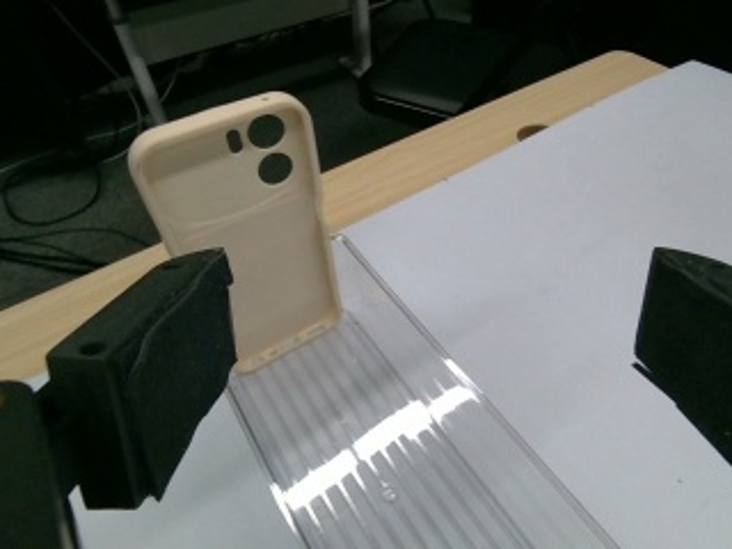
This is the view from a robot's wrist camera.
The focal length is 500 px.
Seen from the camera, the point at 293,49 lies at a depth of 200 cm.
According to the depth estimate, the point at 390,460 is 28 cm from the camera.
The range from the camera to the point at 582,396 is 30 cm.
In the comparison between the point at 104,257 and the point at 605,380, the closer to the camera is the point at 605,380.
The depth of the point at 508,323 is 34 cm.
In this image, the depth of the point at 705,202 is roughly 41 cm.
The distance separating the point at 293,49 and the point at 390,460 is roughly 201 cm.
